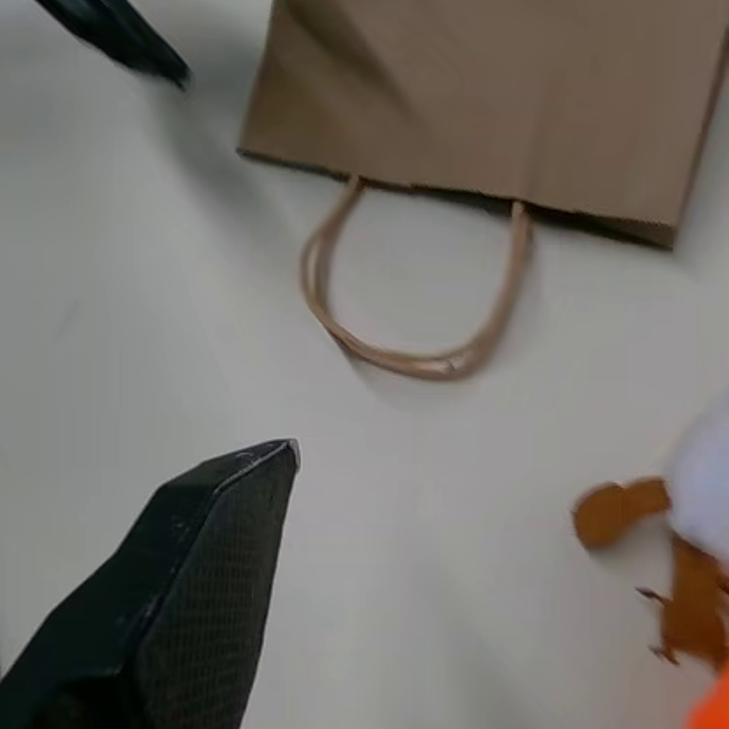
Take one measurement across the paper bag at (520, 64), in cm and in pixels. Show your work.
Actual size ≈ 19.5 cm
Edge pixels: (273, 11), (712, 106)
Size in the image = √((712 − 273)² + (106 − 11)²) = 449 px
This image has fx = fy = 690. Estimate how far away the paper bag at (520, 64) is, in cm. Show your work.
Distance from the camera = focal length × actual size ÷ size in the image = 690 × 19.5 ÷ 449 = 30.0 cm
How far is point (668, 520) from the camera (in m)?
0.216
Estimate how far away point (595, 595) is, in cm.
20.6
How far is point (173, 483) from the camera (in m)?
0.078
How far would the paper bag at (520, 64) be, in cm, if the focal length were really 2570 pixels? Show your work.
Distance from the camera = focal length × actual size ÷ size in the image = 2570 × 19.5 ÷ 449 = 111.6 cm
